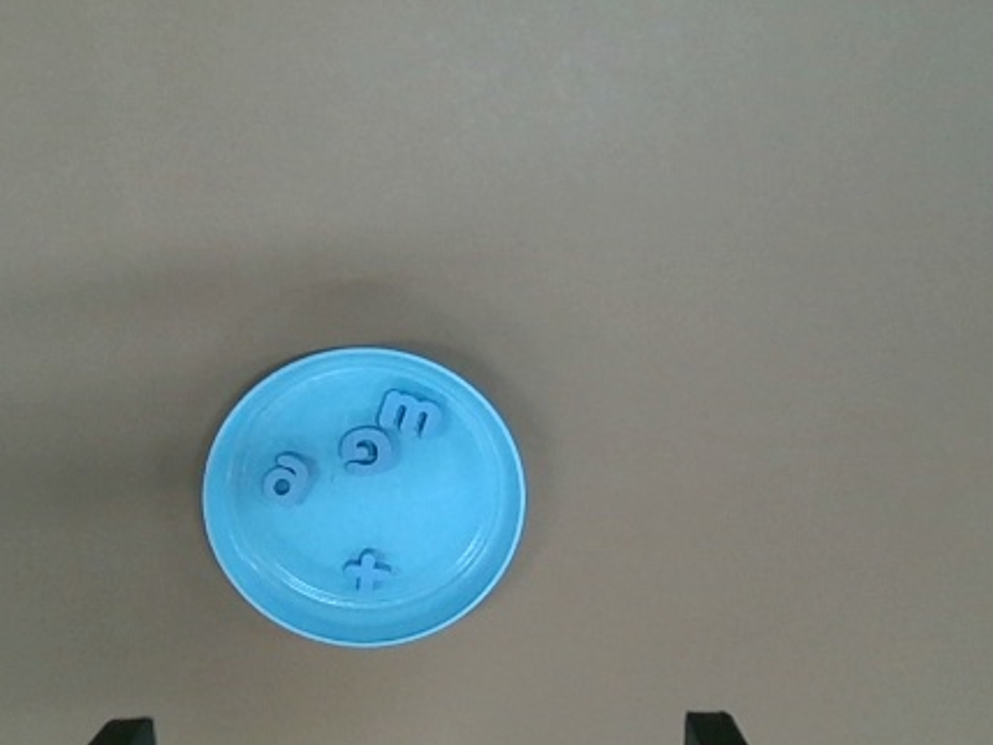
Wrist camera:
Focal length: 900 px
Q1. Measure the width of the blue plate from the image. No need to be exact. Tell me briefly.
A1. About 8 in, judging by the image.

